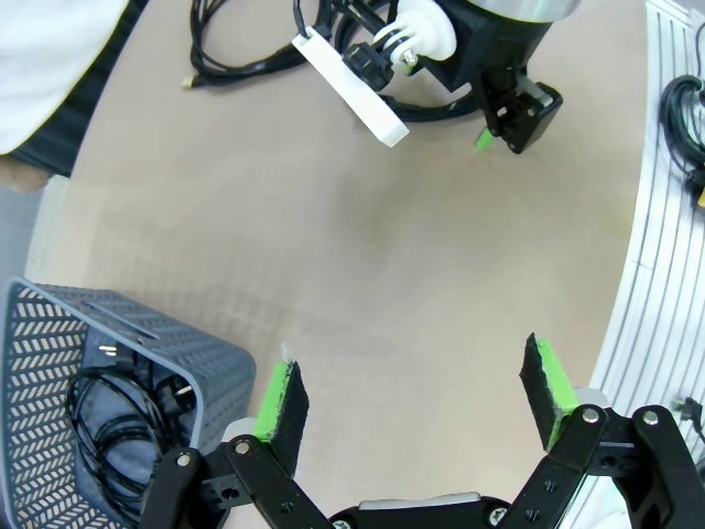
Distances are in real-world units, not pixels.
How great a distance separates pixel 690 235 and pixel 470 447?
1.492 ft

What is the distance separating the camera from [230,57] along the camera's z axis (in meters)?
0.36

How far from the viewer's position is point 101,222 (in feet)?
1.23

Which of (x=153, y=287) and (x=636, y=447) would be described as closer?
(x=636, y=447)

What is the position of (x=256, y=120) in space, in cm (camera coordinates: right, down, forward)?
(-9.5, -14.4, 35.7)

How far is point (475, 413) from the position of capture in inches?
13.00

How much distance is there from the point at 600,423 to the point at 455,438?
276mm

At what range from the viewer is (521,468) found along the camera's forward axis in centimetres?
32.4

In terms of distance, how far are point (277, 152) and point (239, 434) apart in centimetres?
30.0

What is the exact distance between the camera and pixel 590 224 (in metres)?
0.32

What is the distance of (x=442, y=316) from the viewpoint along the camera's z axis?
33.5 cm

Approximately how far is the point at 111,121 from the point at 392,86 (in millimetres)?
316

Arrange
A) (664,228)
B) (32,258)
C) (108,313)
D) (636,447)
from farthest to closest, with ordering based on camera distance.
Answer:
(32,258) > (664,228) > (108,313) > (636,447)

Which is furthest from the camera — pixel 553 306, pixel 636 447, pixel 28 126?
pixel 28 126

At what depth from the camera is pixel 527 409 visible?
1.067ft

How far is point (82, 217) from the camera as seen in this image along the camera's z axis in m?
0.38

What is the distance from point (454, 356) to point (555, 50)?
0.32 m

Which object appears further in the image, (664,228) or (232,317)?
(664,228)

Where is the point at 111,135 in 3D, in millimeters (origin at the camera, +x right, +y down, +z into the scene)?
(-276, -155, 377)

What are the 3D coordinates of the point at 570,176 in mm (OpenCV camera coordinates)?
(198, -87, 325)

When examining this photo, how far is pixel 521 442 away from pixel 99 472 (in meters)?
0.46

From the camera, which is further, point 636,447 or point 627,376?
point 627,376

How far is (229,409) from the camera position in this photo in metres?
0.29
